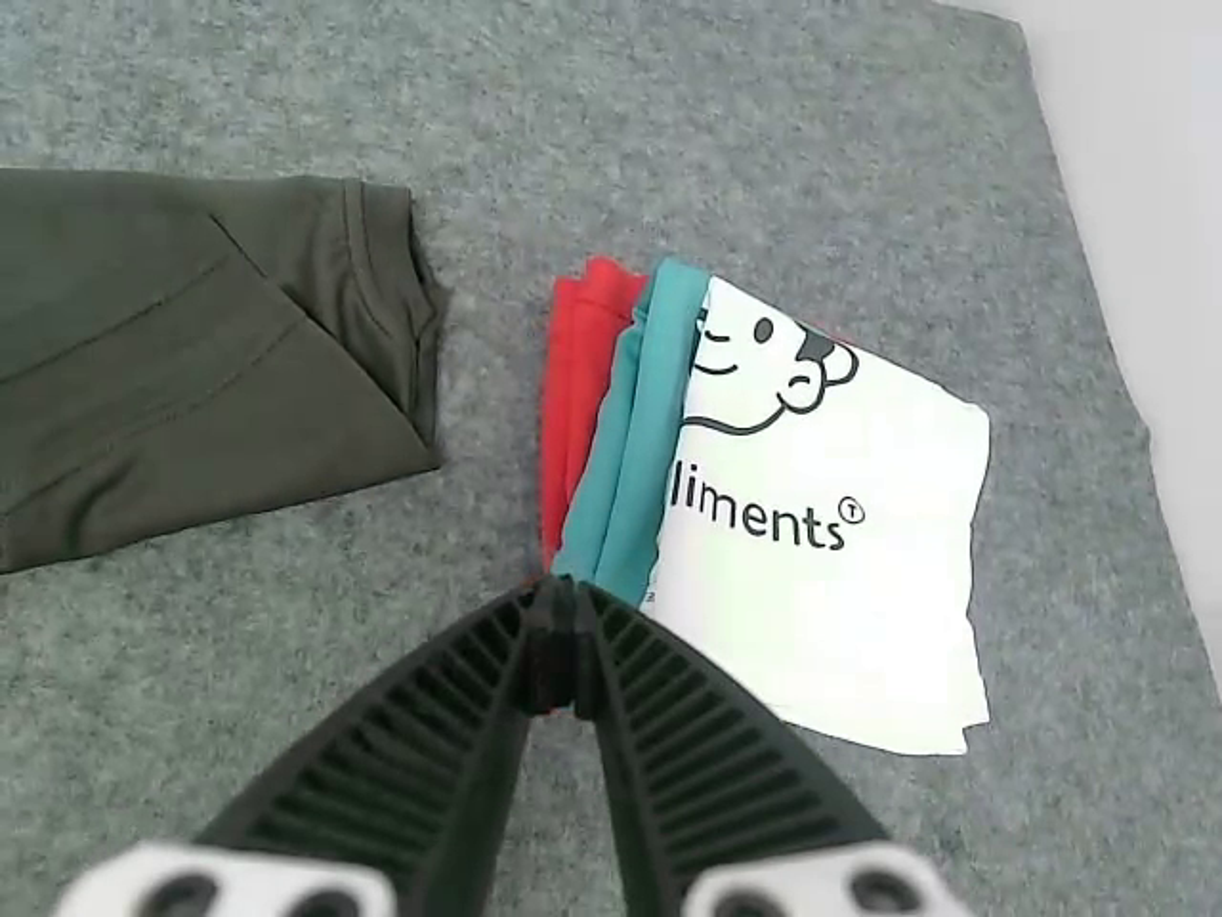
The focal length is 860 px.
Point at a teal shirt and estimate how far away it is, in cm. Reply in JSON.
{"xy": [608, 543], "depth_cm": 31.9}
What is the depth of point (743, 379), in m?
0.35
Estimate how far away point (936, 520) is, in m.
0.37
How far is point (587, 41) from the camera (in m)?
0.44
